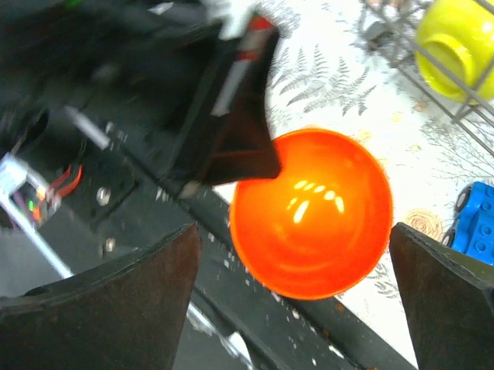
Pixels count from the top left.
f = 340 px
How far past the fingertips, in the pointing direction, is the orange bowl at (x=312, y=216), in meters? Round it.
Answer:
0.06 m
Is the orange bowl at (x=312, y=216) left or right of the robot hand?
Answer:
right
